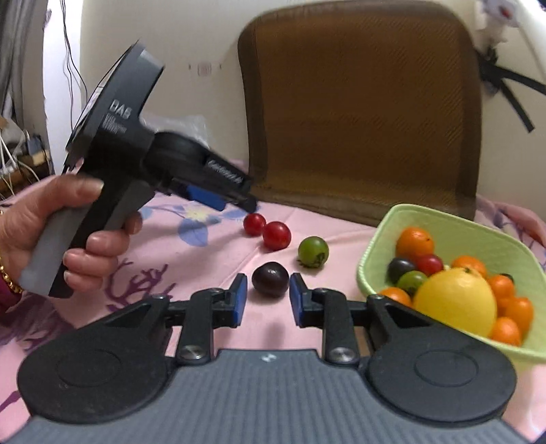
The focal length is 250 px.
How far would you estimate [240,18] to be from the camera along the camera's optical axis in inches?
13.86

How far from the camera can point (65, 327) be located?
14.9 cm

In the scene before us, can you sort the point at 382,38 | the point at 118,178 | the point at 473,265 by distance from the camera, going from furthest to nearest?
the point at 382,38 → the point at 473,265 → the point at 118,178

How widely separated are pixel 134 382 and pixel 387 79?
39.7cm

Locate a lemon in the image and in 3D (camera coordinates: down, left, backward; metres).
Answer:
[456,301], at (0.049, -0.113, -0.115)

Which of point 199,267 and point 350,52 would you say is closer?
point 199,267

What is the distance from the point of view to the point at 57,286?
12.9cm

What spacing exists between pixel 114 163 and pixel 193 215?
20.3cm

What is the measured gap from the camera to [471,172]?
285 mm

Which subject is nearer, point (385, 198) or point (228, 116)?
point (385, 198)

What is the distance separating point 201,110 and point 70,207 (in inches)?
15.97

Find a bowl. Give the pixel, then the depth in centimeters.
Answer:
(478, 225), 20.0 centimeters

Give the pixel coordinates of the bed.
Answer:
(212, 253)

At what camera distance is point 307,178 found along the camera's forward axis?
0.41 metres

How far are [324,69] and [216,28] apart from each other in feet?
0.77

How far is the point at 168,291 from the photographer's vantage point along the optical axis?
0.20 meters

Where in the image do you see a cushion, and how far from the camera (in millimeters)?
(358, 113), 334 millimeters

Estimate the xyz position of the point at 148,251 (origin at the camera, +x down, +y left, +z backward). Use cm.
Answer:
(3.5, 12.7, -25.4)

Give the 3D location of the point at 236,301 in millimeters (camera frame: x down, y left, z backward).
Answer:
(35, 12, -103)

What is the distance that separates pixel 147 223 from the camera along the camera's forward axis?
30.9cm

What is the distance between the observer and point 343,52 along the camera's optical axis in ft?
0.99
